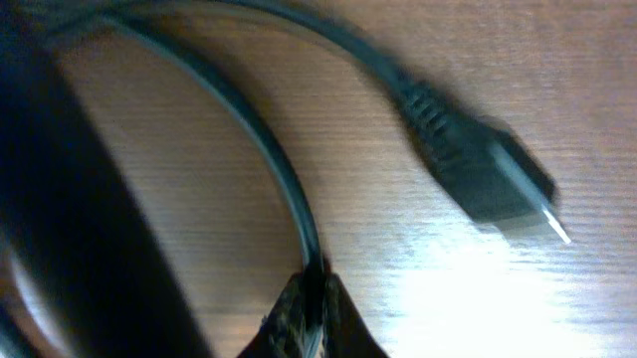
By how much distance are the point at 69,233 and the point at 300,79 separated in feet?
0.26

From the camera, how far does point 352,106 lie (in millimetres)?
85

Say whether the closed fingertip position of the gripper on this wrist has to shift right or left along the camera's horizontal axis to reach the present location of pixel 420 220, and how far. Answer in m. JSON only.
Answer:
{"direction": "right", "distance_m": 0.030}

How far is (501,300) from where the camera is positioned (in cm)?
10.0

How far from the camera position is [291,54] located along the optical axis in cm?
8.1

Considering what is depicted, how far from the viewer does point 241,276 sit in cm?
9.7

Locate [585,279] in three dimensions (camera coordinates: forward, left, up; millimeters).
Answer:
(100, -84, -32)

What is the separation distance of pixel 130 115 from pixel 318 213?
0.06 meters

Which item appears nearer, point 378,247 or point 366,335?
point 366,335

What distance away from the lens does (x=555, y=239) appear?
9.6 centimetres

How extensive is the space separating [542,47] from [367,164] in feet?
0.18

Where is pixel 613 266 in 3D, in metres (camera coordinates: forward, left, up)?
(0.099, -0.092, -0.027)

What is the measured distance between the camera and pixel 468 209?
9.2 centimetres

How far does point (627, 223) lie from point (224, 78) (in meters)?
0.12

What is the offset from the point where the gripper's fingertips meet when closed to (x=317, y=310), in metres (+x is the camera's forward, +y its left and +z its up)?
(0.001, -0.001, -0.005)

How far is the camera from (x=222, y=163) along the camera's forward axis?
0.09 meters

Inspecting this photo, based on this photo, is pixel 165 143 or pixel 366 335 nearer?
pixel 366 335

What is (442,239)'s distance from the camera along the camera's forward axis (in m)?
0.10

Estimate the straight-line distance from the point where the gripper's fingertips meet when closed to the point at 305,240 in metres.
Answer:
0.02

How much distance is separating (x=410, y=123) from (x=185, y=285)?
0.08 metres

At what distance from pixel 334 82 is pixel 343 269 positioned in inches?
2.14

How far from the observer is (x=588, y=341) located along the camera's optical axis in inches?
4.16

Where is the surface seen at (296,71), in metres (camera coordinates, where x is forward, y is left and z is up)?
(0.082, 0.005, 0.027)

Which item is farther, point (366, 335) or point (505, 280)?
point (505, 280)
